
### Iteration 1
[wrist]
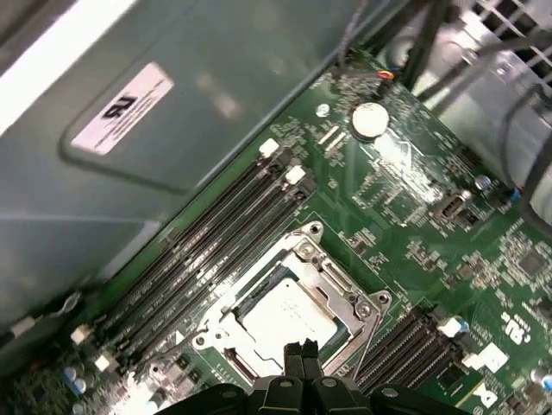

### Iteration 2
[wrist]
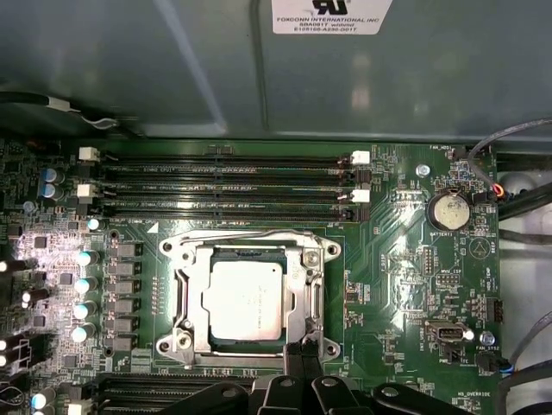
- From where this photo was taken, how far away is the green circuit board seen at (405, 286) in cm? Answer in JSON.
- {"answer_cm": 19.3}
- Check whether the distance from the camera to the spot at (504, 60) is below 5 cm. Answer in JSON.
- {"answer": false}
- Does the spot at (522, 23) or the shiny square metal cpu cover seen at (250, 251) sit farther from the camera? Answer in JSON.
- {"answer": "shiny square metal cpu cover seen at (250, 251)"}
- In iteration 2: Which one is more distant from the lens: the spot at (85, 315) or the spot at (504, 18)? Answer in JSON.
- {"answer": "spot at (85, 315)"}
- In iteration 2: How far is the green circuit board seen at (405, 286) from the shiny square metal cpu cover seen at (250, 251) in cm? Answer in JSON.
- {"answer_cm": 9.0}
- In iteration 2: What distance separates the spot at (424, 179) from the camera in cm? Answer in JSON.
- {"answer_cm": 19.8}
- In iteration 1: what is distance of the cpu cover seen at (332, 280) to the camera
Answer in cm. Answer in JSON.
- {"answer_cm": 19.2}
